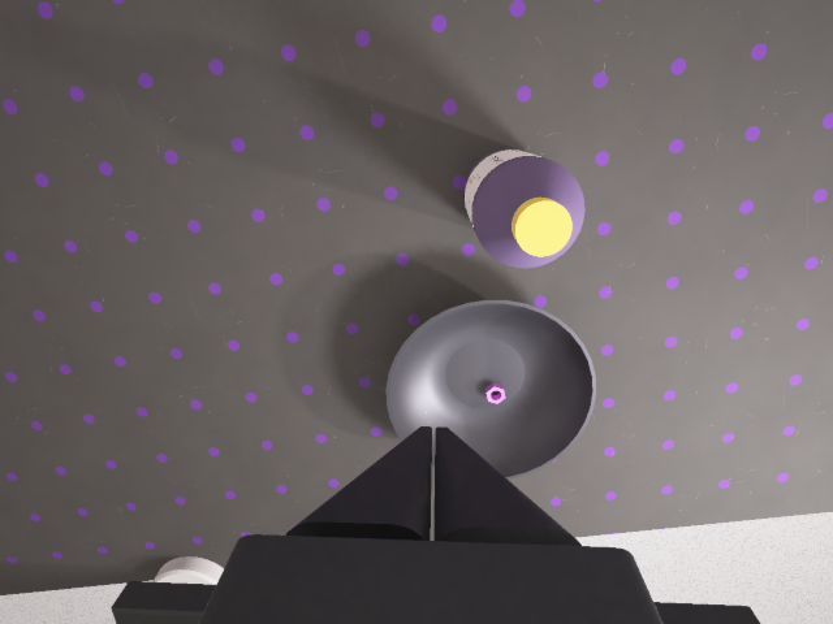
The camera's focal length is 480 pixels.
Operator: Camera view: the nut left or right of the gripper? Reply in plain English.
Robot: Right, that's it.
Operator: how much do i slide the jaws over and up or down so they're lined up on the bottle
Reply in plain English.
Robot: The offset is 0.046 metres right and 0.036 metres up.
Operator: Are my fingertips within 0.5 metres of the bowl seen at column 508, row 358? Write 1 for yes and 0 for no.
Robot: 1
